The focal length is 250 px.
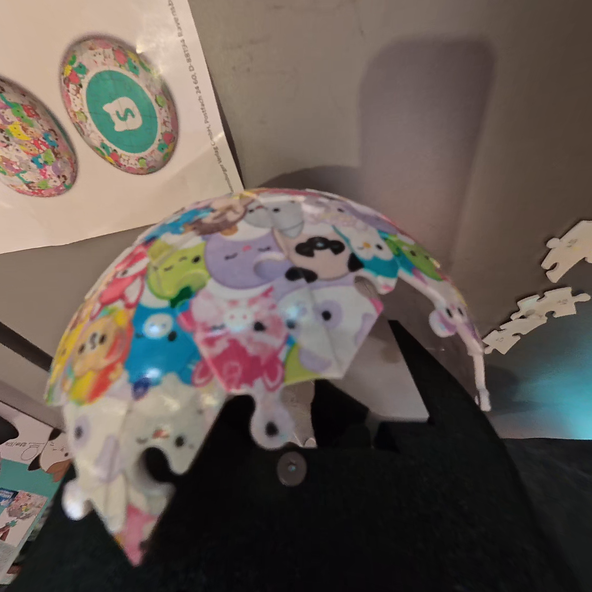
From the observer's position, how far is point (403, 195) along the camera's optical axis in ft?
0.407

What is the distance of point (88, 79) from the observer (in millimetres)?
98

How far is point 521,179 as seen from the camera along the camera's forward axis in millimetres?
119

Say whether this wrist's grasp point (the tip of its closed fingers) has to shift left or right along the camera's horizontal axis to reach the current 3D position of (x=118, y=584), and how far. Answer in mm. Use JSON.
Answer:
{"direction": "left", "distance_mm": 25}

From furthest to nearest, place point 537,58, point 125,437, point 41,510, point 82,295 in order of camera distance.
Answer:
point 41,510
point 82,295
point 537,58
point 125,437

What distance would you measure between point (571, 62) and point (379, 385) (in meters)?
0.141

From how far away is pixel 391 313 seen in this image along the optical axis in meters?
0.100

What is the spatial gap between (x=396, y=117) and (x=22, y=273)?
0.225 metres

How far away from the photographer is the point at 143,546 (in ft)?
0.130

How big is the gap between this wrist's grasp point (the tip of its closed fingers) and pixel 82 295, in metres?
0.141

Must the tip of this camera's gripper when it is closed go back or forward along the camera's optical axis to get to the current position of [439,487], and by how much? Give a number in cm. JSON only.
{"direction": "back", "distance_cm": 9.6}

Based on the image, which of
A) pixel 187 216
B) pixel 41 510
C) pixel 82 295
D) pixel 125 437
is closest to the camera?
pixel 125 437

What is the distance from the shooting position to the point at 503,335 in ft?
0.591

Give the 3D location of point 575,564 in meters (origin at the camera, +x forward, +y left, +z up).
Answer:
(0.154, -0.173, -0.167)

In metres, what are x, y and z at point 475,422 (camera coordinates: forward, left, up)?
(0.061, -0.044, -0.031)

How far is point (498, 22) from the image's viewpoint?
3.44 inches

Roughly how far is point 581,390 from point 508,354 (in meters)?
0.105

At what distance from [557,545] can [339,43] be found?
0.309 meters

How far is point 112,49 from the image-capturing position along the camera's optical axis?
0.092m

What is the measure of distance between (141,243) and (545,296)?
0.220m

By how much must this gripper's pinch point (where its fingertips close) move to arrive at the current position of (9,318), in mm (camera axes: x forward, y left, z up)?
(33, 203, -25)

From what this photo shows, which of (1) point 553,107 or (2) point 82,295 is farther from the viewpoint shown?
(2) point 82,295

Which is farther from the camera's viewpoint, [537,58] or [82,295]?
[82,295]

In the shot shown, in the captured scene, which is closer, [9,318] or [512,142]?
[512,142]

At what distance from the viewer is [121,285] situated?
47 mm

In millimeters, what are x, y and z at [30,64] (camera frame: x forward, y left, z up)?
(95, 102, 89)
